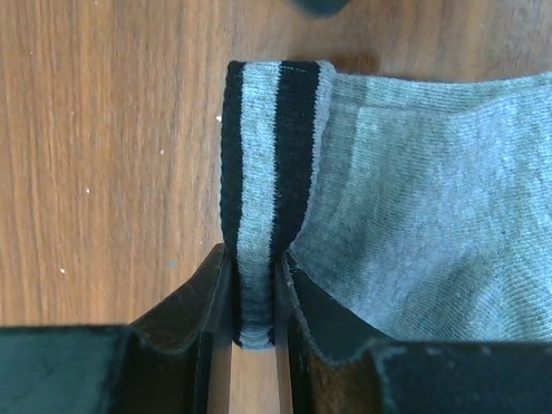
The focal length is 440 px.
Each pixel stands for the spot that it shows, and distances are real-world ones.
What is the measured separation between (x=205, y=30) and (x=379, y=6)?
0.061 m

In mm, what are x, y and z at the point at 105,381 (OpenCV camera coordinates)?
(-13, 13, 33)

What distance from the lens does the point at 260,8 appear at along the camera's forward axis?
5.61 inches

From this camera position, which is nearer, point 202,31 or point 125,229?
point 202,31

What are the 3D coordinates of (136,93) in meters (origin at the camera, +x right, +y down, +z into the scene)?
(-0.056, -0.045, 0.172)

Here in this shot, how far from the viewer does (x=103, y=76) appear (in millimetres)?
177

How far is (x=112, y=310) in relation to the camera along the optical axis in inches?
8.11

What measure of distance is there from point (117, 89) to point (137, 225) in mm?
57

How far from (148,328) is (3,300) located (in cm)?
21.4

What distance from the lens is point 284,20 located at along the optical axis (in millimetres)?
140

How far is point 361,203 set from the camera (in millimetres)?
133

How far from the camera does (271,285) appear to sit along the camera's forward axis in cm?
12.9

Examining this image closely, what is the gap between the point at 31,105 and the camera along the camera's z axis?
0.200m

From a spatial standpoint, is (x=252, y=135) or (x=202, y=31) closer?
(x=252, y=135)

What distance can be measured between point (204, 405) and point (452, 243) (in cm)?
8.9

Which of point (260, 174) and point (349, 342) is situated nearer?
point (349, 342)

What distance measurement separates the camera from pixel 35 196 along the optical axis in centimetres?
21.2

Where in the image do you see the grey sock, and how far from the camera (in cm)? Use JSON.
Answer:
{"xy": [451, 207], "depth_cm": 12.2}
